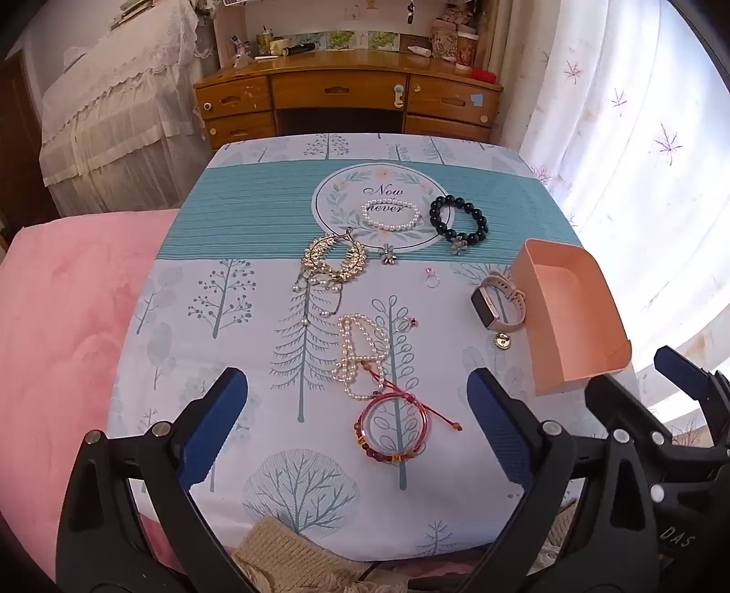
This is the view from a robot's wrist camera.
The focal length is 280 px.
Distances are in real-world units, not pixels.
Straight-line distance, pixel x=345, y=93 to pixel x=470, y=143: 57.4 cm.
Straight-line distance, pixel x=494, y=423 to pixel x=538, y=394: 20.0 cm.
Straight-line distance, pixel x=409, y=444 to pixel x=562, y=368: 15.6 cm.
In camera coordinates, pixel x=345, y=93 has a depth of 83.8 cm.
In camera coordinates, pixel x=538, y=394 has a depth of 22.9 cm.
From the viewpoint of this photo, pixel x=409, y=444 is 21.3 cm away.
